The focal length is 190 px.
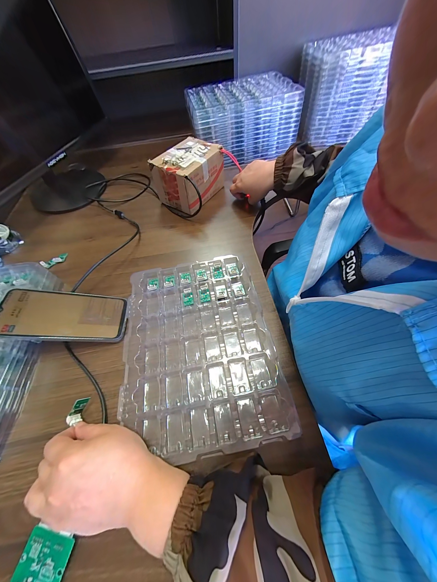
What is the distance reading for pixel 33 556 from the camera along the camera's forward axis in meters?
0.181

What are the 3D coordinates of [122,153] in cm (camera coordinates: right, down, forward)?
(-31.9, -45.5, 63.9)

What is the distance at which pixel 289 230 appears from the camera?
141.7 centimetres

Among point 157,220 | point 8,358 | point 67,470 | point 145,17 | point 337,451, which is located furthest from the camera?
point 145,17

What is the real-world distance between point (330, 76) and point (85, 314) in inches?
29.24

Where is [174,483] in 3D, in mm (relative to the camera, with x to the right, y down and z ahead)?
(-40, 174, 175)

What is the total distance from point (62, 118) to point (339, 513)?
130.2cm

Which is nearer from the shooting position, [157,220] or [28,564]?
[28,564]

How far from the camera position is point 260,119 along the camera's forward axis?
49.3cm

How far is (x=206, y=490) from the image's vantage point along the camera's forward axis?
165 millimetres

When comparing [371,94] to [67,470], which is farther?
[371,94]

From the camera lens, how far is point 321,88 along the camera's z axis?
48.1 cm

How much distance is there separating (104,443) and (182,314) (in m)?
0.177

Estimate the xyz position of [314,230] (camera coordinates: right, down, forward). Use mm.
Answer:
(124, -79, 252)

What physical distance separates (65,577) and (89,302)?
0.938 feet

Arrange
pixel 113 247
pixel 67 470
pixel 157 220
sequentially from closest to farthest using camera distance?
pixel 67 470 → pixel 113 247 → pixel 157 220

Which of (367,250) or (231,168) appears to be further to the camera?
(231,168)

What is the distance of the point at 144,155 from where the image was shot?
636 mm

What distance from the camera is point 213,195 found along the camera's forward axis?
19.57 inches

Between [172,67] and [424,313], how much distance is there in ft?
2.700

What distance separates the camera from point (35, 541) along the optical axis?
187 millimetres

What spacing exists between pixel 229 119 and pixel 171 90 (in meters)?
0.399

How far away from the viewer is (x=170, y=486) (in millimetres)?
171
